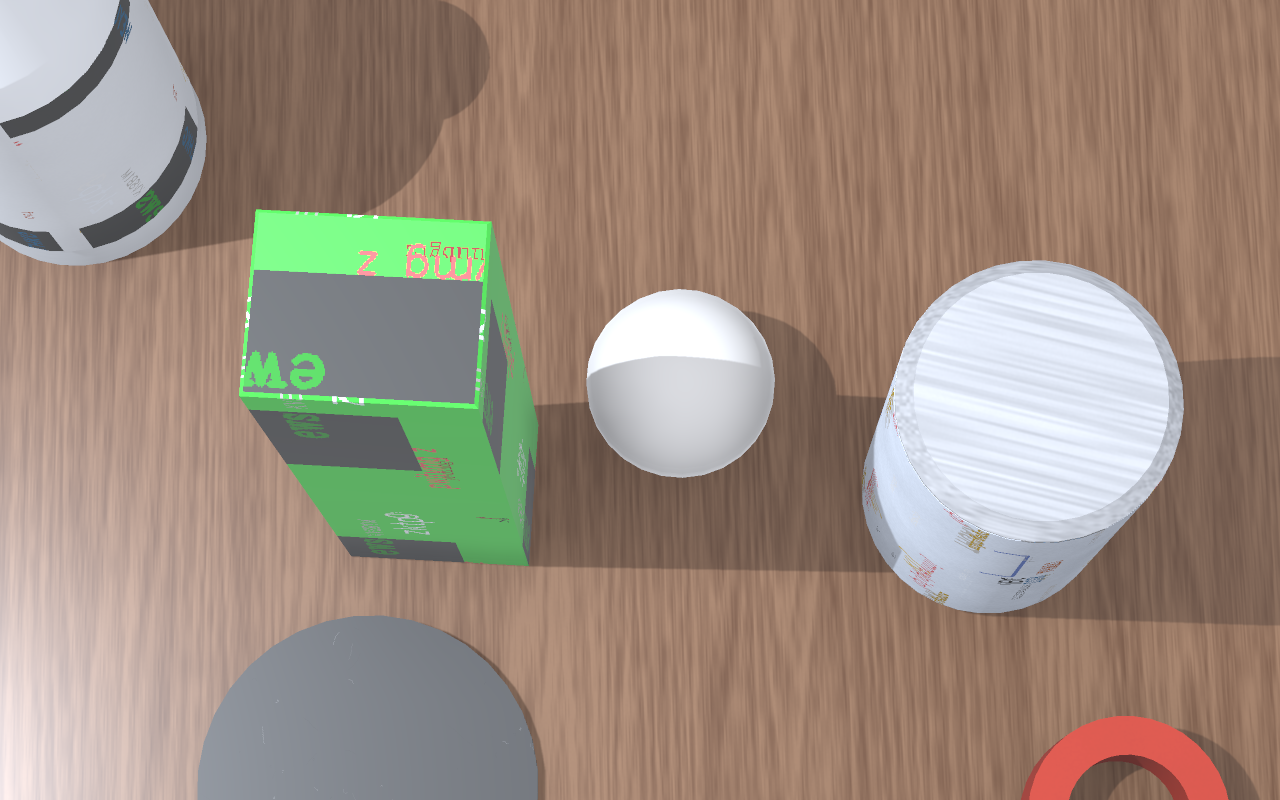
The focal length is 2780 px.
From the lens, the ball at column 680, row 383 is about 70.8 cm away.
The vector from the ball at column 680, row 383 to the box at column 394, row 382 has a length of 16.4 cm.
In this image, the depth of the box at column 394, row 382 is roughly 55.4 cm.
Looking through the camera, the can at column 1019, row 434 is about 62.9 cm away.
Going straight from the can at column 1019, row 434 to the spot at pixel column 1046, row 457 covers 0.8 cm.
From the lens, the spot at pixel column 138, row 380 is about 76.0 cm away.
